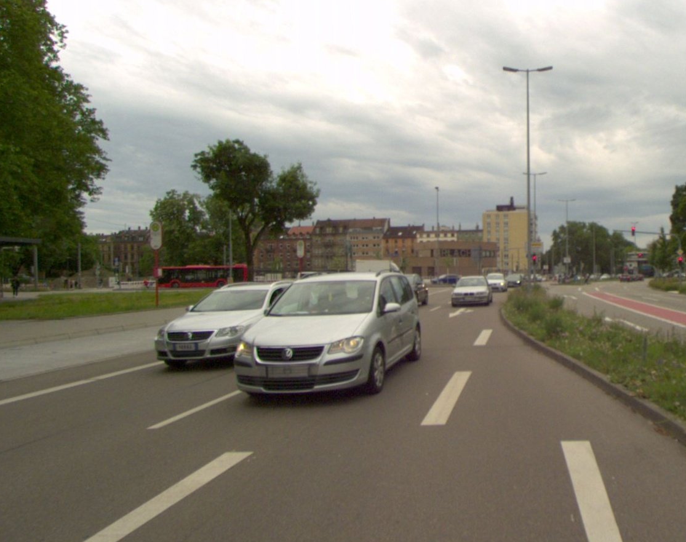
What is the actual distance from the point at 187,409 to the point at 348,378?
253 centimetres

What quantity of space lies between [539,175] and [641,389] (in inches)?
2171

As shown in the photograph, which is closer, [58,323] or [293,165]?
[58,323]

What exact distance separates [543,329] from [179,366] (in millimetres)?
7877

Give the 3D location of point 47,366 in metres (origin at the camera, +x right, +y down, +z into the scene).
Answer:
(-5.64, 1.97, 13.39)

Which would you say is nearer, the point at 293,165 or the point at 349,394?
the point at 349,394

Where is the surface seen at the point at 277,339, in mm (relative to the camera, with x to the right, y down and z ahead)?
(-686, 860, 7388)

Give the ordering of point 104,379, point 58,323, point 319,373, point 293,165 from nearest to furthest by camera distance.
point 319,373 < point 104,379 < point 58,323 < point 293,165

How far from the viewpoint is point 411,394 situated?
25.5ft

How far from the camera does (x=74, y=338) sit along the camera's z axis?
17.1 m

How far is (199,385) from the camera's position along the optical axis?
1003 cm

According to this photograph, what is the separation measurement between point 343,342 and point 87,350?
10437mm

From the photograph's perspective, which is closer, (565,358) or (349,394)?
(349,394)

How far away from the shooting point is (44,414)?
876cm

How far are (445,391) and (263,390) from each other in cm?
245

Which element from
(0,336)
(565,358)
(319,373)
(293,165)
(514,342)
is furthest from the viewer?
(293,165)

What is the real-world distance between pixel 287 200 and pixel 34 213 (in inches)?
608

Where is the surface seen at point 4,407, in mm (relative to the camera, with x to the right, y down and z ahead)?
(-4522, 1944, 9484)

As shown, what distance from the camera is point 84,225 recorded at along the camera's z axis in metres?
47.1

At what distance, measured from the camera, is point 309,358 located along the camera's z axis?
275 inches

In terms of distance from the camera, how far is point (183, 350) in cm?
1052

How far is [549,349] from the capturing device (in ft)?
32.5

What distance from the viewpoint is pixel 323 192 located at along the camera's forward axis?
45183 millimetres
